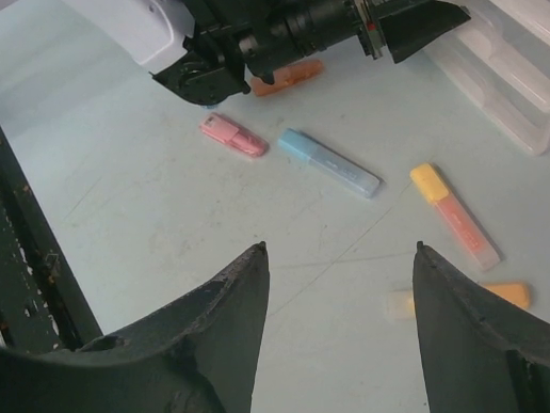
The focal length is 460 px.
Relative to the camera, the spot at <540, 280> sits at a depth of 35.9 centimeters.
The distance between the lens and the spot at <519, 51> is 38.0 centimeters.
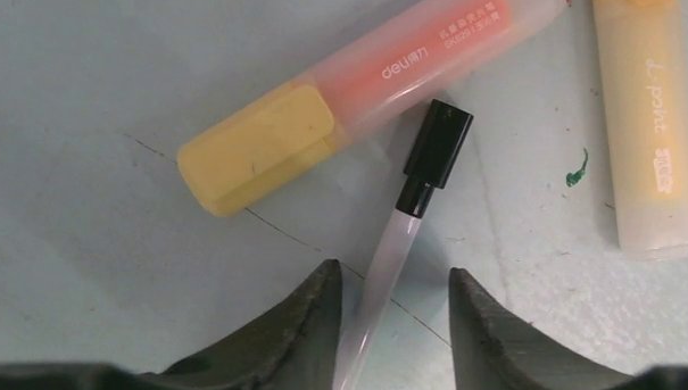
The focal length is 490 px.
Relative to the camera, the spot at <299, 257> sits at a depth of 15.3 centimeters.
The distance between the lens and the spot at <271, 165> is 13.6 centimeters.
